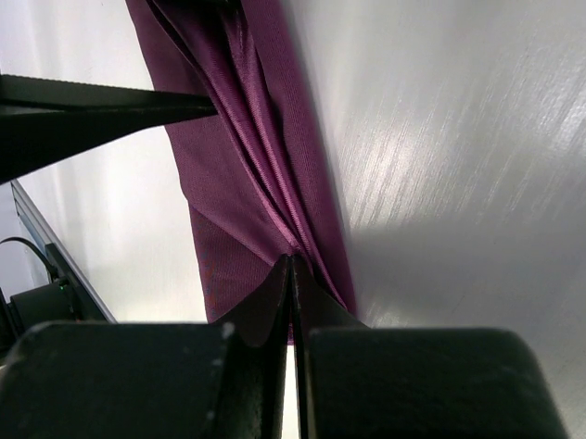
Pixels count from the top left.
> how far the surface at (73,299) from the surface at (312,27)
approximately 0.452 m
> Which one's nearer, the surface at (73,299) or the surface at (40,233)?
the surface at (73,299)
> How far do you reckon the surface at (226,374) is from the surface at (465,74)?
approximately 0.094 m
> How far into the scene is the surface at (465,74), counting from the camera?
approximately 0.094 m
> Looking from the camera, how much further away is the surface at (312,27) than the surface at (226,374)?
approximately 0.088 m
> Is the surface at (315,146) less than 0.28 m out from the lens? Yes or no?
yes
